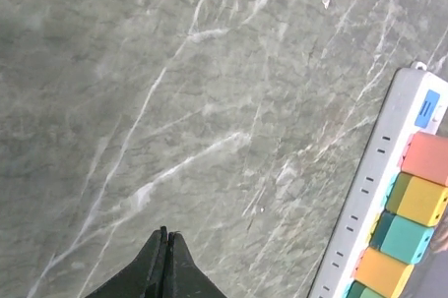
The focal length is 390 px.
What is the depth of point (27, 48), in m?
0.164
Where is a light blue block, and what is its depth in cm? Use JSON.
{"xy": [406, 241], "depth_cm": 37.5}
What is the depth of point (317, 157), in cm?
33.6
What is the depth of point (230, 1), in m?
0.218
